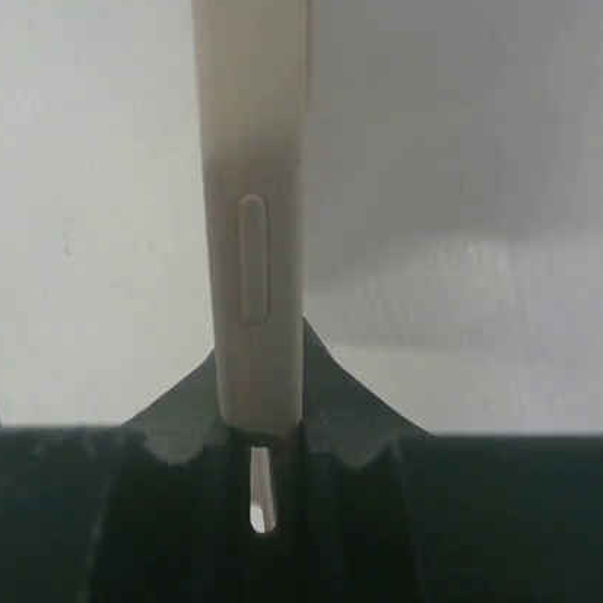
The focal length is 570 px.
Input: Robot, is the case located at (253, 123) under 7 in from your finger tips? Answer in JSON.
Output: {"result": true}
